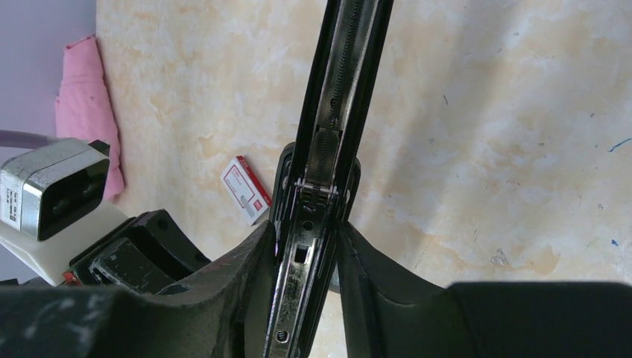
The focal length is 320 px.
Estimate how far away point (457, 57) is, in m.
0.22
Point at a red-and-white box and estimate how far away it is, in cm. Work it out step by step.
Location: (251, 198)
Opposite edges: (228, 163), (261, 214)
Size in the image = sqrt((261 - 228)^2 + (214 - 163)^2) = 61 px
Physical size ≈ 6.8 cm
Depth = focal length * physical size / size in the image = 320 * 6.8 / 61 = 35.7 cm
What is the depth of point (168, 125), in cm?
43.9
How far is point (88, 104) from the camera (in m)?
0.50
